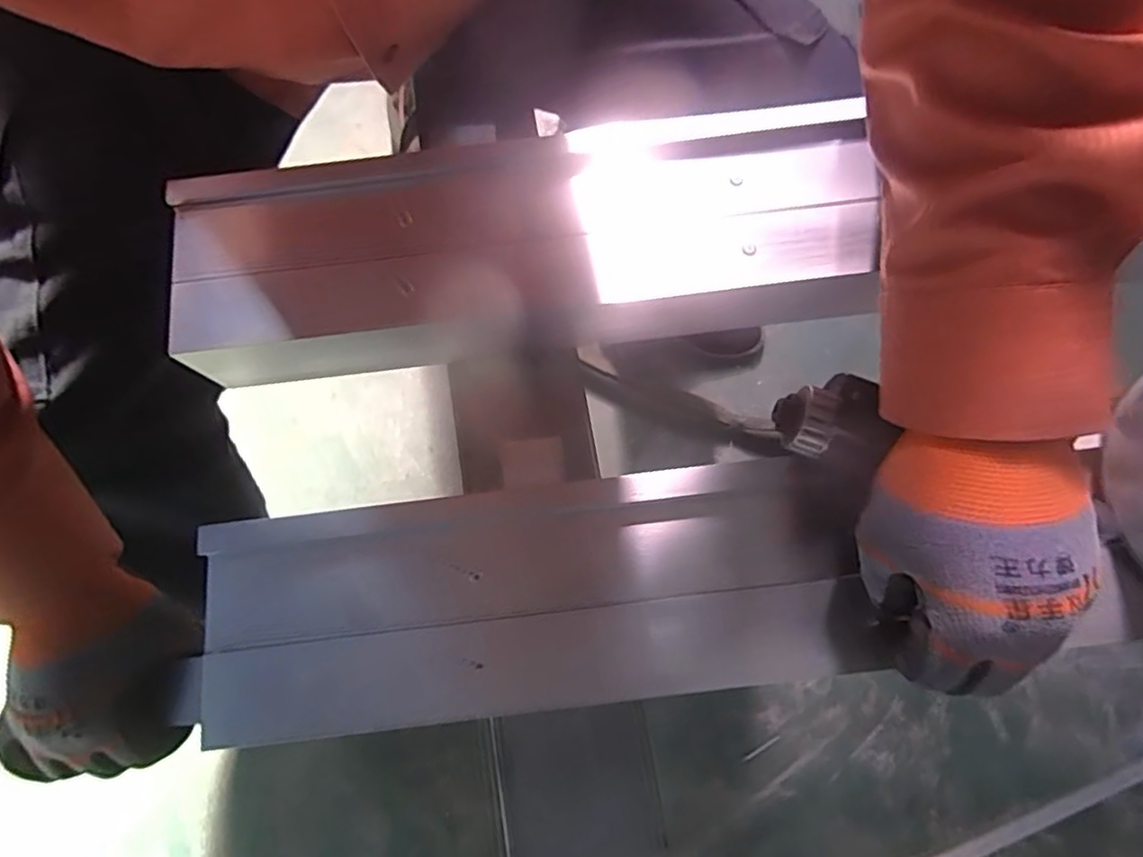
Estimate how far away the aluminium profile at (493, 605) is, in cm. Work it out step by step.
Edges: (206, 640), (854, 562)
Physical size ≈ 37.0 cm
Apparent size = √((854 − 206)² + (640 − 562)²) = 653 px
Focal length ≈ 620 px
Depth = focal length × physical size ÷ apparent size = 620 × 37.0 ÷ 653 = 35.1 cm
